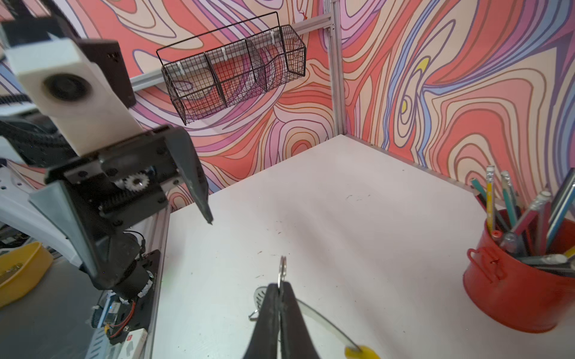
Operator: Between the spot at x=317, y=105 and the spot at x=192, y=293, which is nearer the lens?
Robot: The spot at x=192, y=293 is nearer.
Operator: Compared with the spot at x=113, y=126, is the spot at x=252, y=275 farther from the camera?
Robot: Yes
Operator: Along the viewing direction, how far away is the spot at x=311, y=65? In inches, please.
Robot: Its depth is about 28.1 in.
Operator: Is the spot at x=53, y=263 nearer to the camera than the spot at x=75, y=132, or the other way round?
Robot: The spot at x=75, y=132 is closest.
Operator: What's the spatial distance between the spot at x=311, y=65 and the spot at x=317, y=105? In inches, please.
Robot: About 5.4 in.
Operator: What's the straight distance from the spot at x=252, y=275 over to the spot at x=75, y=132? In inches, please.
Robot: Best guess: 14.4 in.
